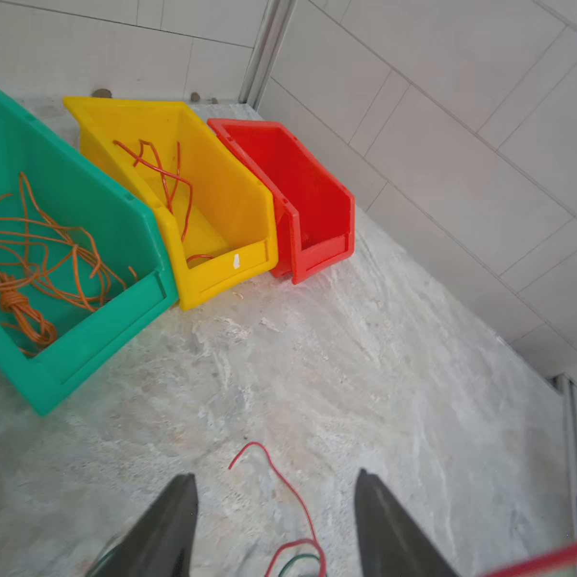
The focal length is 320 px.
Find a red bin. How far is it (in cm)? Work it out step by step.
Pixel: (314, 205)
Endpoints: (264, 121), (326, 267)
Apparent size = √((326 − 264)² + (267 − 121)²) = 159 px
True size ≈ 18.3 cm
Depth = focal length × true size ÷ apparent size = 320 × 18.3 ÷ 159 = 36.8 cm
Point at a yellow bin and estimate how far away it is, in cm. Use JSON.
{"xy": [231, 223], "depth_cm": 33.2}
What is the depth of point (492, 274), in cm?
52.3
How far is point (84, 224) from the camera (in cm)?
24.1
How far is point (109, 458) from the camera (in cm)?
19.8
